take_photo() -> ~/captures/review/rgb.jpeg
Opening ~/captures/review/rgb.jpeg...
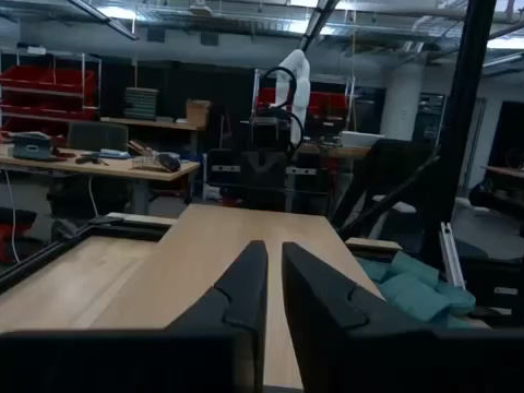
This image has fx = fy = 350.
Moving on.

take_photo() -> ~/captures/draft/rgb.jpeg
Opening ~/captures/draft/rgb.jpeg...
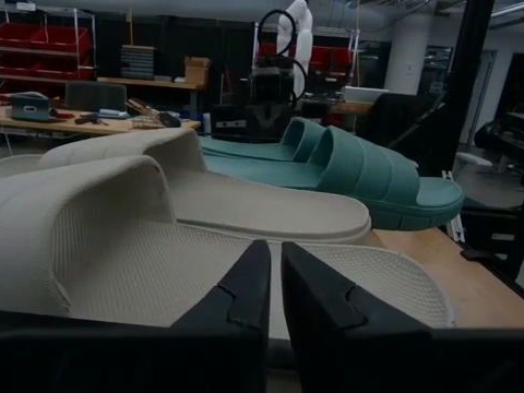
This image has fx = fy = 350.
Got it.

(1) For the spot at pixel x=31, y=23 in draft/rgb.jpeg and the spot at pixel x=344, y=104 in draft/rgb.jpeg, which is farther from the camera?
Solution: My answer is the spot at pixel x=31, y=23 in draft/rgb.jpeg.
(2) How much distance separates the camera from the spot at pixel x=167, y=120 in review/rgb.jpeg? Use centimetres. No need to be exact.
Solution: 455 cm or so.
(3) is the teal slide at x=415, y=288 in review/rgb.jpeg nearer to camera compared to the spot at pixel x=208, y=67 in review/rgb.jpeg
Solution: yes
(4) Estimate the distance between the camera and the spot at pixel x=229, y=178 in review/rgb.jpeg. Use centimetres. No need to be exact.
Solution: 58 cm.
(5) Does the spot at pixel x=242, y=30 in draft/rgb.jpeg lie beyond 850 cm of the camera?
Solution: no
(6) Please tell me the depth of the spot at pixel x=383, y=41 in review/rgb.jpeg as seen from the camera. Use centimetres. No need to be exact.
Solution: That's 515 cm.
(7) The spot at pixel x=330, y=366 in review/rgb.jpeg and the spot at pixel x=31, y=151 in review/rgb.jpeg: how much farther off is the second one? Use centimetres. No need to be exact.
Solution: About 192 cm.
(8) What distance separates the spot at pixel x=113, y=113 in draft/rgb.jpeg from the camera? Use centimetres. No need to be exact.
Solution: Approximately 240 cm.
